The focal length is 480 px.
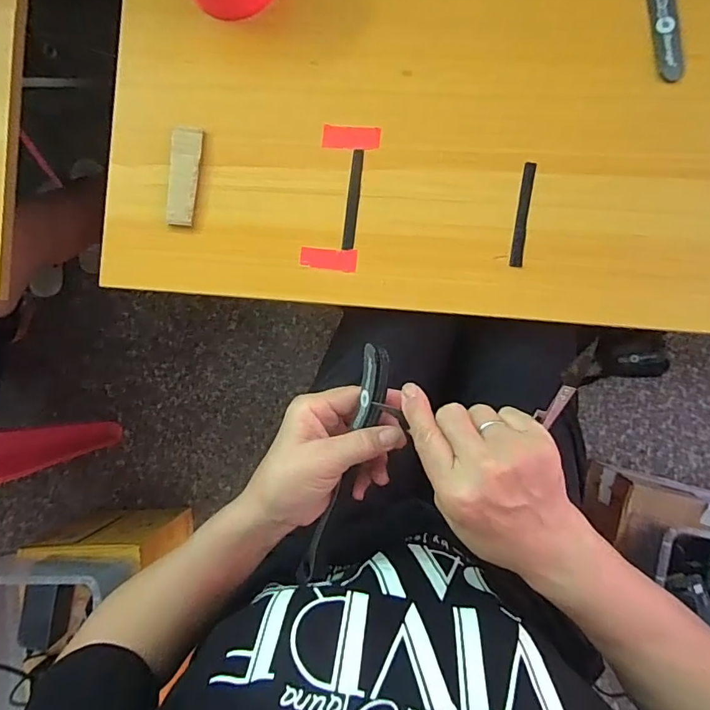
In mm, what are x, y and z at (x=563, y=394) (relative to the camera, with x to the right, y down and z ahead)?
(126, 24, 290)

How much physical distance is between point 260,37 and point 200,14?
0.057 meters

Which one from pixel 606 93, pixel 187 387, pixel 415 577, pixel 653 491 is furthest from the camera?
pixel 187 387

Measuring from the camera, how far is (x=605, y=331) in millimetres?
823

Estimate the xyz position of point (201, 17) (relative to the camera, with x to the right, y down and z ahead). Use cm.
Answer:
(-13.5, -29.6, 41.4)

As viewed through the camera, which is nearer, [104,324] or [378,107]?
[378,107]

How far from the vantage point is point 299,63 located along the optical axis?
409mm

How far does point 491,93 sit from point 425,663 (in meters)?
0.421

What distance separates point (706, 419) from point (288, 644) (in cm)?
95.3

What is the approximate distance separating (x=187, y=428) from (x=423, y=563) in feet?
2.509

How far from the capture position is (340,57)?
0.405 m

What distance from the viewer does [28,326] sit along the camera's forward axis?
3.454 feet

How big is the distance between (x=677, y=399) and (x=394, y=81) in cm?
83.8

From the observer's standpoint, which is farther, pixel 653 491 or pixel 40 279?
pixel 40 279

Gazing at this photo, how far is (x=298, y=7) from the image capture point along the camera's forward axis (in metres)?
0.408

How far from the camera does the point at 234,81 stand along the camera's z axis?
0.414 m

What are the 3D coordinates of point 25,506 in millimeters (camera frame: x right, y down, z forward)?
(-736, 339, 1052)

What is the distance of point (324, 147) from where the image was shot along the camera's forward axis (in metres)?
0.405

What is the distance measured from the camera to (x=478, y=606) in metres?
0.318

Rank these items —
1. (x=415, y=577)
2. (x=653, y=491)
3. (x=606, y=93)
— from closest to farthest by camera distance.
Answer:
1. (x=415, y=577)
2. (x=606, y=93)
3. (x=653, y=491)

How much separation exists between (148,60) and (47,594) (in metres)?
0.787

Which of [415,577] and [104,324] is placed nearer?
[415,577]

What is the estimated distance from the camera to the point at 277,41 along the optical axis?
1.348ft
